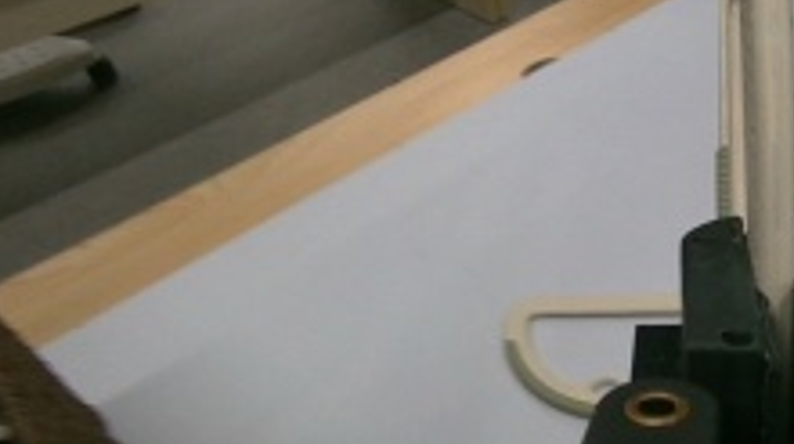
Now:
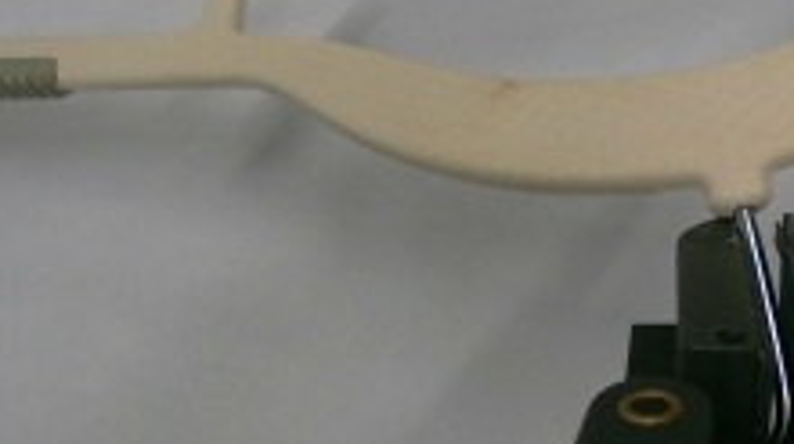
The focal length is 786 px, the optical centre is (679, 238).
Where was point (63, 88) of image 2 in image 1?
hidden
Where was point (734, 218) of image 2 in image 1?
on the gripper
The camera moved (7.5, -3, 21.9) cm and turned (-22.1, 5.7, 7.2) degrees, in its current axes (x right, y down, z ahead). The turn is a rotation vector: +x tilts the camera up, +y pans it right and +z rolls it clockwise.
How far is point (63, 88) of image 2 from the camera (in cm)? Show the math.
In image 1: hidden, so can't triangulate
Estimated depth ≈ 10.9 cm
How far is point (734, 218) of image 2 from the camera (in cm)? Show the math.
In image 1: it moves with the camera, so can't triangulate
Estimated depth ≈ 9.0 cm
